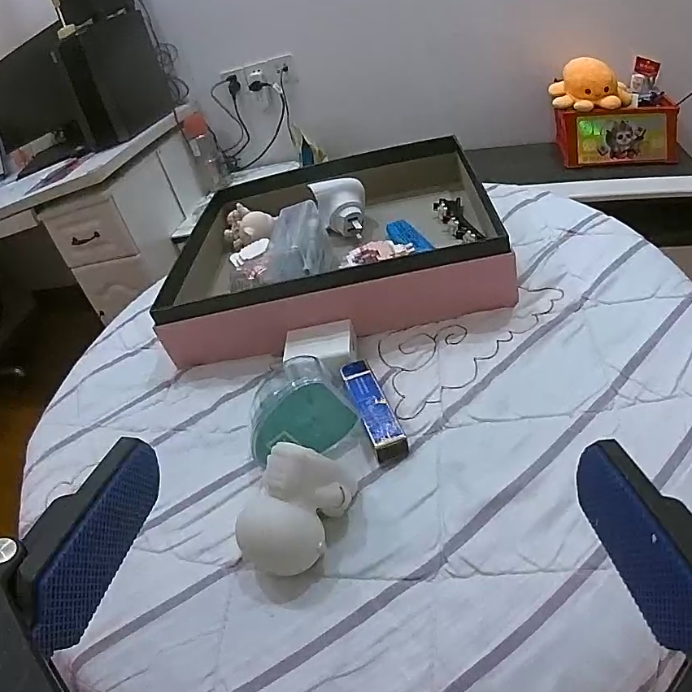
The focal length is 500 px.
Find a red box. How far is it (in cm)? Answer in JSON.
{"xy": [628, 135], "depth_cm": 110.7}
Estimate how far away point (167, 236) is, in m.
1.36
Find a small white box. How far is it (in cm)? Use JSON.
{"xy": [331, 341], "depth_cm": 35.2}
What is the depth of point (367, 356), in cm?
35.9
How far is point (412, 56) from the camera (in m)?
1.30
